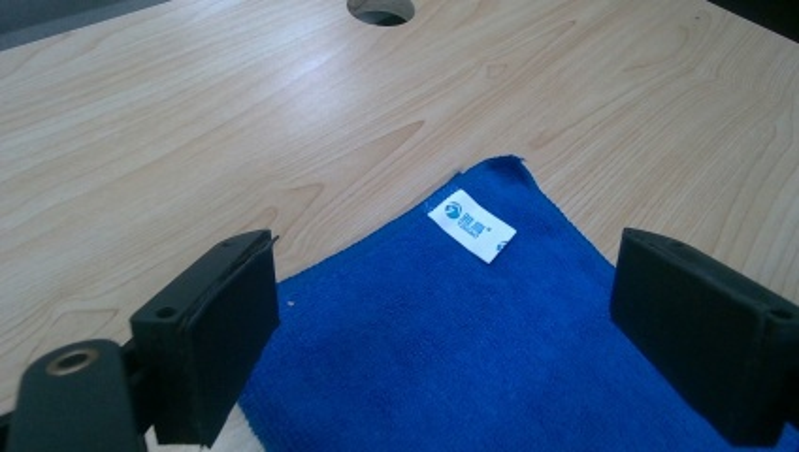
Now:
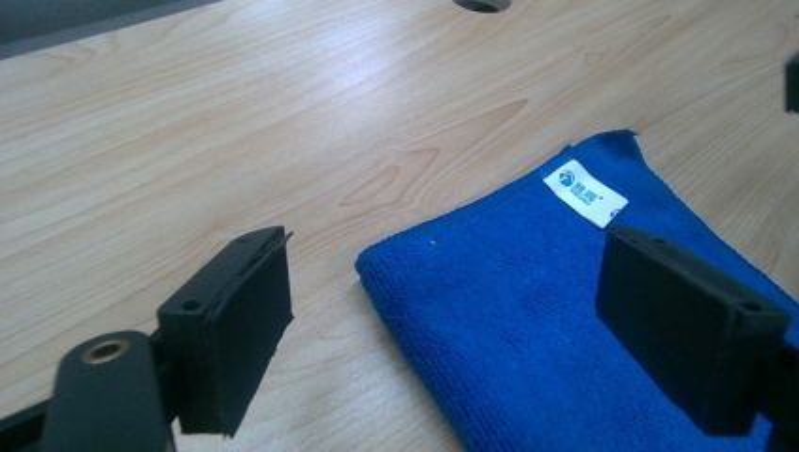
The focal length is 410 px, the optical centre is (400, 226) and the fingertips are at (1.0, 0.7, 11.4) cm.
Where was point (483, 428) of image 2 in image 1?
out of view
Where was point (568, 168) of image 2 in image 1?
[454, 199]
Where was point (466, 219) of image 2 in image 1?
[336, 269]
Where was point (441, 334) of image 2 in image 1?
[291, 412]
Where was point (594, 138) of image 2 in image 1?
[482, 164]
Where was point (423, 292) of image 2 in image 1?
[275, 364]
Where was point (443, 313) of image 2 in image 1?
[298, 385]
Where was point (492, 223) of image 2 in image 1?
[369, 268]
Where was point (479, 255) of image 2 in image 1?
[350, 308]
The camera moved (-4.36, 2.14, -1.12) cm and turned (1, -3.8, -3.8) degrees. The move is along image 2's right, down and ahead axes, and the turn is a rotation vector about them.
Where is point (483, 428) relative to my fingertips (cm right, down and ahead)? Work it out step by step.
In image 1: out of view, so can't triangulate
Depth by eye ≈ 13.4 cm
Right of the camera = (x − centre x) × depth / focal length = (483 − 400) × 13.4 / 410 = 2.7 cm
Down from the camera = (y − centre y) × depth / focal length = (428 − 226) × 13.4 / 410 = 6.6 cm
From the fingertips = (right, down, depth) − fingertips = (2.7, 6.6, 13.4) − (1.0, 0.7, 11.4) = (1.7, 5.9, 2.0) cm
Is that point where the fingertips would close? no
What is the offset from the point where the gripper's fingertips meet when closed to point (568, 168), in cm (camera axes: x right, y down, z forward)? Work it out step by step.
In image 1: (454, 199)
Lens distortion: small
Corrected for the turn = (454, 199) rotated by (-1, 3.8, 3.8) degrees = (483, 210)
Shift in x = 483 − 568 = -85 px
Pixels from centre = 483 − 400 = 83 px
Depth = (focal length × move right − pixels from centre × move ahead) / shift = (410 × (-4.36) − 83 × (-1.12)) / (-85) = (-1787.6 − (-92.96)) / (-85) = -1694.64 / (-85) = 19.9 cm
Right of the camera = (x − centre x) × depth / focal length = (568 − 400) × 19.9 / 410 = 8.2 cm
Down from the camera = (y − centre y) × depth / focal length = (168 − 226) × 19.9 / 410 = -2.8 cm
From the fingertips = (right, down, depth) − fingertips = (8.2, -2.8, 19.9) − (1.0, 0.7, 11.4) = (7.2, -3.5, 8.5) cm
Is that point where the fingertips would close? no
